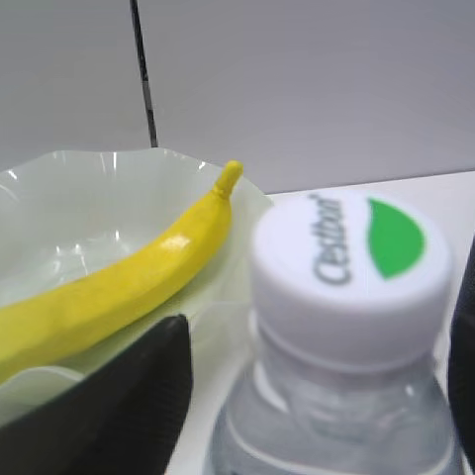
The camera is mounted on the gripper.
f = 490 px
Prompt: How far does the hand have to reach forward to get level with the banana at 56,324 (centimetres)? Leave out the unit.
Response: 9.2

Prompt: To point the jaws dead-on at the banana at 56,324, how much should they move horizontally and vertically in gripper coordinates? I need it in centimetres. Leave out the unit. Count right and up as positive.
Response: -11.7, -4.9

